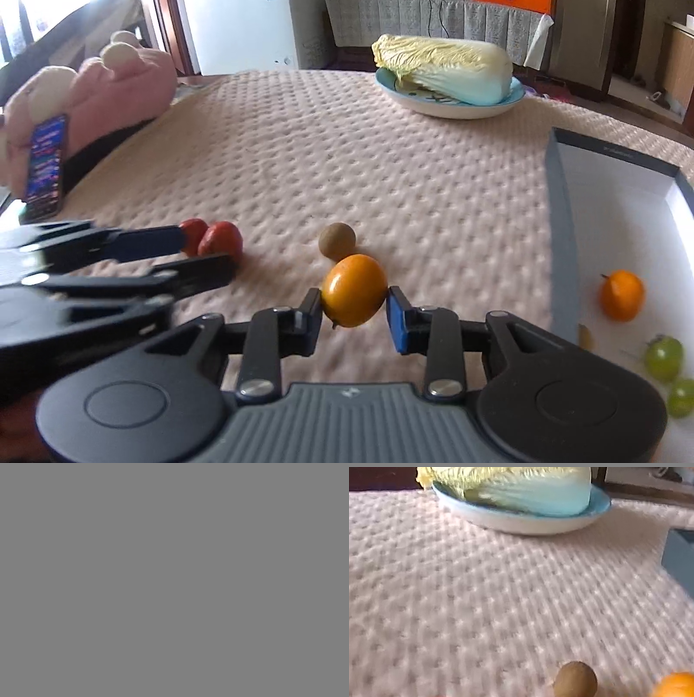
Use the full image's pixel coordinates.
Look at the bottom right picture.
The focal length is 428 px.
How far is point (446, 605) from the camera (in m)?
0.312
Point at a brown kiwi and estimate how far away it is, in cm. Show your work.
Location: (575, 683)
Edges: (552, 684), (597, 684)
Apparent size = 597 - 552 = 45 px
True size ≈ 2.5 cm
Distance = focal length * true size / apparent size = 428 * 2.5 / 45 = 23.8 cm
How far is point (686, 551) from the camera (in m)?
0.357
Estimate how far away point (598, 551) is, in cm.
42.0
